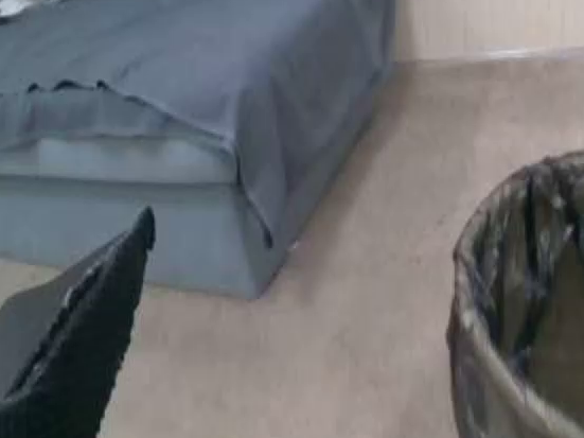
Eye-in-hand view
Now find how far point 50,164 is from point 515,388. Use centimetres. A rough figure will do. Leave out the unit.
82

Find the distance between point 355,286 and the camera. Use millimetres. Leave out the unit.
836

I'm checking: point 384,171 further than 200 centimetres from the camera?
no

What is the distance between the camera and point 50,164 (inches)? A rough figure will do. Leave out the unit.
35

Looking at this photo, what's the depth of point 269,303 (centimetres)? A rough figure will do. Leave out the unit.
86

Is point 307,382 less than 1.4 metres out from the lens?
yes

